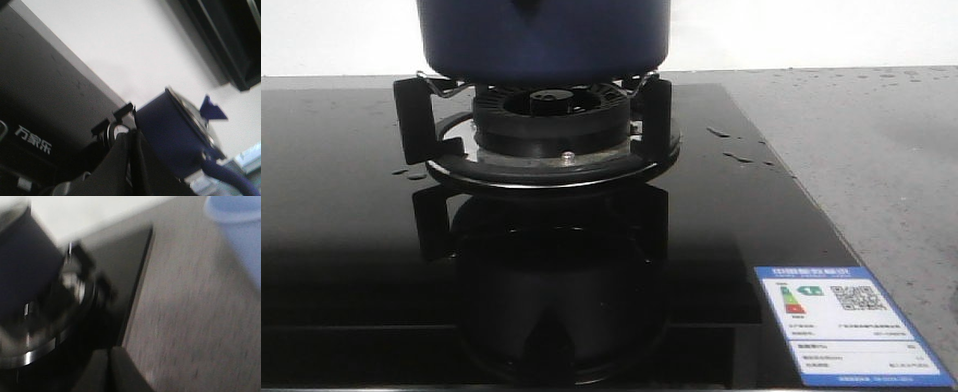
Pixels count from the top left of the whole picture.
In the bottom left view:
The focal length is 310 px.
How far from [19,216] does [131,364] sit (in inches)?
11.08

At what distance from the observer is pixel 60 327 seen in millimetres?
378

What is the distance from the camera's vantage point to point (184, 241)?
42.0 cm

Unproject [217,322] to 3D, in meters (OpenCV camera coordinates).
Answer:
(0.077, 0.025, 0.280)

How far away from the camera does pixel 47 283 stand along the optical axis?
0.353 metres

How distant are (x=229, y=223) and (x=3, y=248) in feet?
0.740

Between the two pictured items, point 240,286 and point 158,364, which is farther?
point 240,286

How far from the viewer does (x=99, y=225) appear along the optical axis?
633 millimetres

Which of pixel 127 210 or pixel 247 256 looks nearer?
pixel 247 256

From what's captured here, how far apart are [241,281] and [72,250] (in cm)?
22.7

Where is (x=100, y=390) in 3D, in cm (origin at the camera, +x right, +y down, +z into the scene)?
(-0.8, 2.5, 8.1)

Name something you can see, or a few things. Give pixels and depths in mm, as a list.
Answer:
- grey speckled counter (190, 350): 270 mm

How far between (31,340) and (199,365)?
220 millimetres

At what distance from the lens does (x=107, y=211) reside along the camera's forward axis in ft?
1.990

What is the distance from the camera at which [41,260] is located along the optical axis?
1.137 feet

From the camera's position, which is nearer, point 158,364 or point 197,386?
point 197,386

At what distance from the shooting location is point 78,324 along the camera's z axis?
378 millimetres

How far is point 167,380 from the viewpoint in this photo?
0.258 metres
